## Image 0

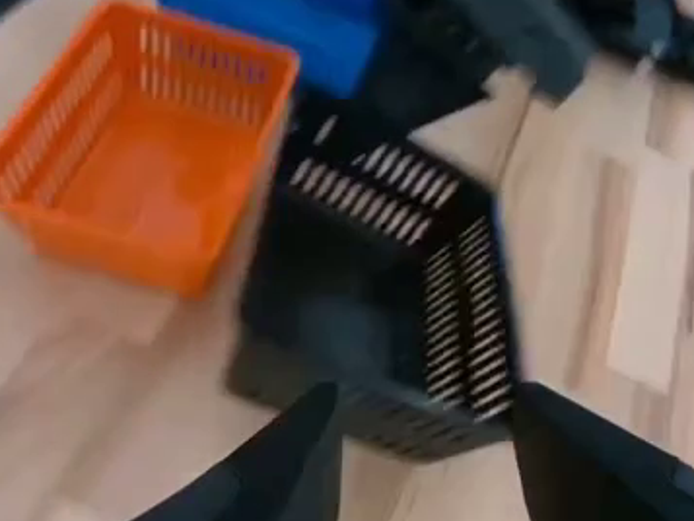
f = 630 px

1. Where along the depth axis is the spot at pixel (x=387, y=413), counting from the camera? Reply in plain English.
The distance from the camera to the spot at pixel (x=387, y=413) is 25.6 cm.
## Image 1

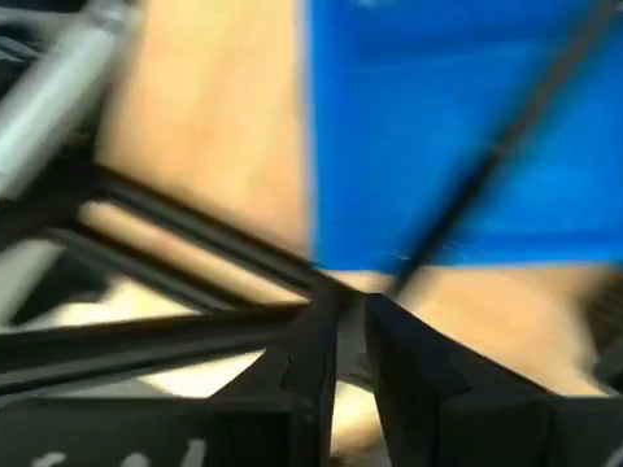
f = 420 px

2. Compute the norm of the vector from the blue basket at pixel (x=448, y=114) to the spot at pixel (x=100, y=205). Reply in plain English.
The direct distance between the blue basket at pixel (x=448, y=114) and the spot at pixel (x=100, y=205) works out to 24.7 cm.
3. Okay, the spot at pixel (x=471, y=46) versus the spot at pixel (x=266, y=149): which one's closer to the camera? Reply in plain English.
From the camera's viewpoint, the closer of the spot at pixel (x=471, y=46) and the spot at pixel (x=266, y=149) is the spot at pixel (x=471, y=46).
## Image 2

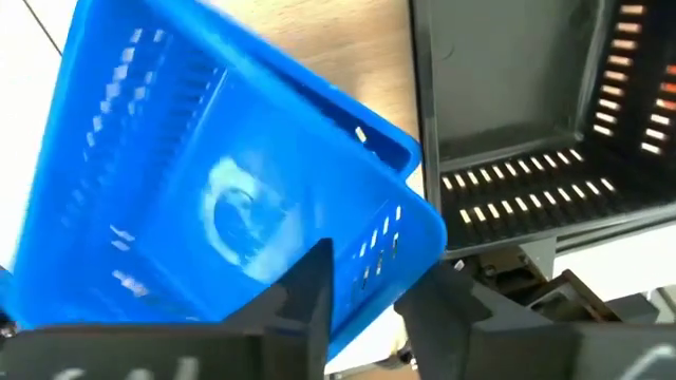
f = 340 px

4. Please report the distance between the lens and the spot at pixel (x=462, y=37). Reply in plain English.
The spot at pixel (x=462, y=37) lies at roughly 16.2 cm from the camera.
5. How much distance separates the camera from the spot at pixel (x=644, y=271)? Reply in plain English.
The depth of the spot at pixel (x=644, y=271) is 31.0 cm.
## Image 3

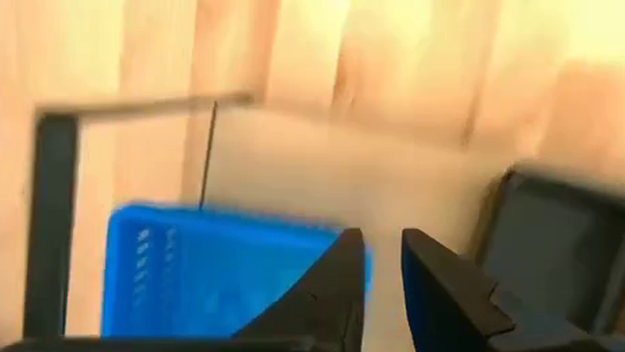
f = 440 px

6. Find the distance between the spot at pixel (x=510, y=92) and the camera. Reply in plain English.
The camera's distance to the spot at pixel (x=510, y=92) comes out to 26.9 cm.
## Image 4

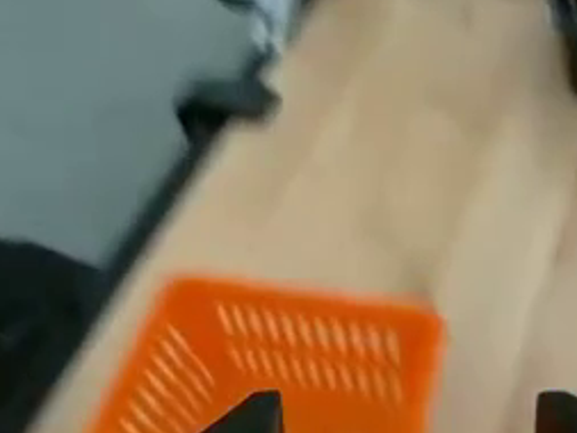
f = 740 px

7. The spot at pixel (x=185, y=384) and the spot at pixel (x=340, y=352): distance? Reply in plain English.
Between the spot at pixel (x=185, y=384) and the spot at pixel (x=340, y=352), the distance is 6.6 cm.
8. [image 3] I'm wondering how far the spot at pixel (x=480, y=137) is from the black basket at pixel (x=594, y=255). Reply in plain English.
The black basket at pixel (x=594, y=255) and the spot at pixel (x=480, y=137) sit about 9.5 cm from each other.
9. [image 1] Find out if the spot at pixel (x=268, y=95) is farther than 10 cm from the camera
yes
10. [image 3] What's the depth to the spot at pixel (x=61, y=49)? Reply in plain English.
Measured from the camera, the spot at pixel (x=61, y=49) is 29.3 cm away.
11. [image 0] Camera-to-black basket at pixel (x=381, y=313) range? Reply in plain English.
The black basket at pixel (x=381, y=313) is at a depth of 34.3 cm.
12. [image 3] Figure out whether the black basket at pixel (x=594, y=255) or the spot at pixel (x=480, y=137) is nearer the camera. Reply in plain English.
Measured from the camera, the closer of the spot at pixel (x=480, y=137) and the black basket at pixel (x=594, y=255) is the black basket at pixel (x=594, y=255).
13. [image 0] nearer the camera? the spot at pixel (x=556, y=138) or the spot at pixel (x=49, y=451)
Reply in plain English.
Of the spot at pixel (x=556, y=138) and the spot at pixel (x=49, y=451), the one in front from the camera's view is the spot at pixel (x=49, y=451).
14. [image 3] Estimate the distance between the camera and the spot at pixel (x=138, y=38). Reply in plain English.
The spot at pixel (x=138, y=38) has a depth from the camera of 28.6 cm.
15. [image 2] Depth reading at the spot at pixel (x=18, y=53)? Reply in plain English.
From where the picture was taken, the spot at pixel (x=18, y=53) is about 19.0 cm away.
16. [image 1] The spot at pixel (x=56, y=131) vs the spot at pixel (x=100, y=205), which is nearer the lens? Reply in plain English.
Of the spot at pixel (x=56, y=131) and the spot at pixel (x=100, y=205), the lower depth value goes to the spot at pixel (x=56, y=131).
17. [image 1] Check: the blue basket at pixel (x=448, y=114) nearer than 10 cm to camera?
no
